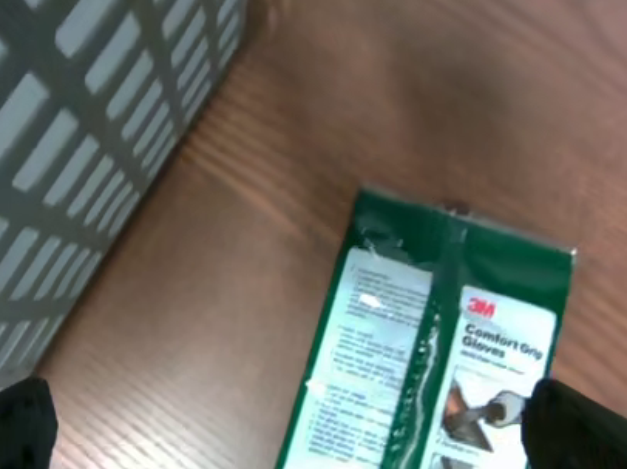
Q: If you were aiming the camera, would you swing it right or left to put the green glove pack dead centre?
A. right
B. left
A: A
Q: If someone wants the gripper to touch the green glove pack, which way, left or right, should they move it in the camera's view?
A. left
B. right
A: B
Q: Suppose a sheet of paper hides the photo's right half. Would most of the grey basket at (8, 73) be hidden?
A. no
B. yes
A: A
